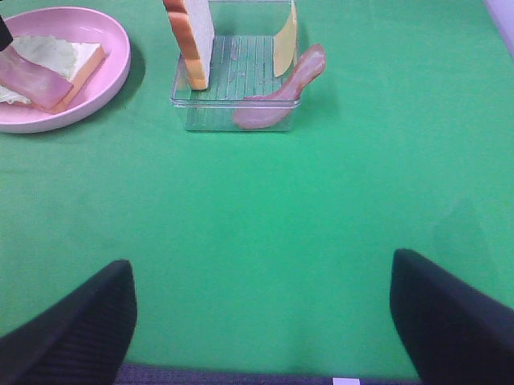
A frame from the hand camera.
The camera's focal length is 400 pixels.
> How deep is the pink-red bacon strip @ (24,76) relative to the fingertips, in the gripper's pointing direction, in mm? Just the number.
350
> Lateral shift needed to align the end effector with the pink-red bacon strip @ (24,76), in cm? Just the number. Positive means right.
-24.2
